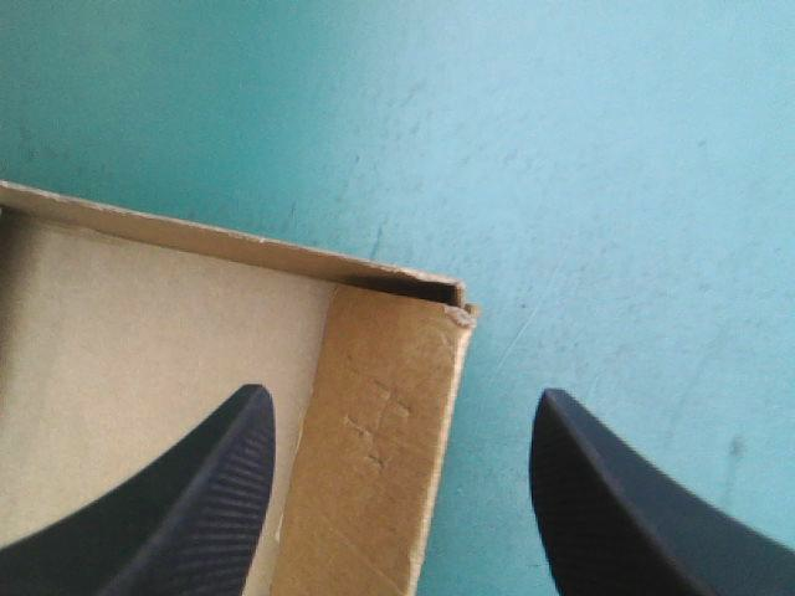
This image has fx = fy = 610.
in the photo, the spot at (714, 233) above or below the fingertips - Above.
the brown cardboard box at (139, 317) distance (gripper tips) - 21.5 centimeters.
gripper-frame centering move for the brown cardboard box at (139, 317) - Left: 12.5 centimeters, down: 5.4 centimeters.
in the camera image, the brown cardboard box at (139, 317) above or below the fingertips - Above.
